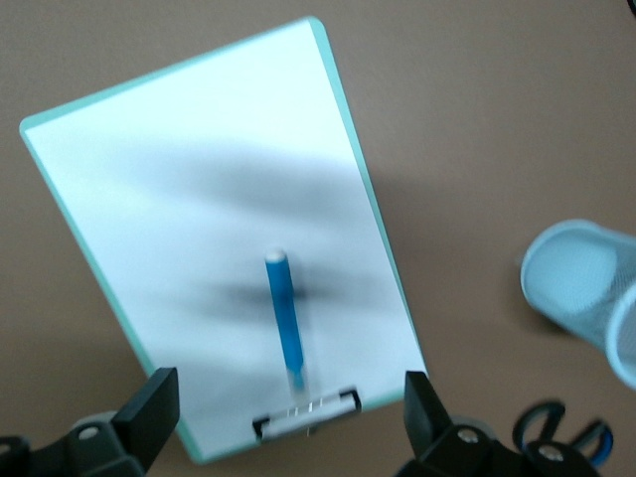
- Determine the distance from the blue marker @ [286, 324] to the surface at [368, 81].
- 19.2 cm
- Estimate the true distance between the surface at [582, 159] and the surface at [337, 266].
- 21.0 cm
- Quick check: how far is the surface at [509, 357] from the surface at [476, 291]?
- 7.3 cm
